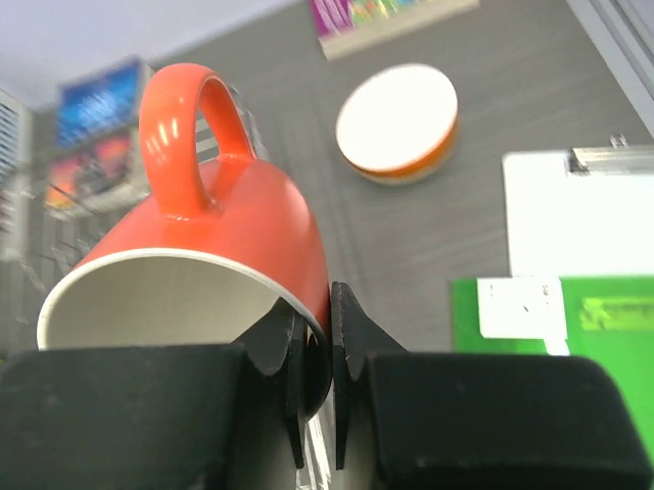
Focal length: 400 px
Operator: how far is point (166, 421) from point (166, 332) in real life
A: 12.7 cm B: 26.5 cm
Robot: A: 12.7 cm
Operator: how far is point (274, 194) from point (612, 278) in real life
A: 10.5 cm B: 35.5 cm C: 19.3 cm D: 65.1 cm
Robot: B: 35.5 cm
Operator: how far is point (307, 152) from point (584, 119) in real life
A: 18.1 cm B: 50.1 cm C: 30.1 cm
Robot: C: 30.1 cm
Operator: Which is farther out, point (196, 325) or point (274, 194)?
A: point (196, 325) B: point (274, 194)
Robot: A: point (196, 325)
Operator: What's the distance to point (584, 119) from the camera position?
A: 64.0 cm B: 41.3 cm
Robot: B: 41.3 cm
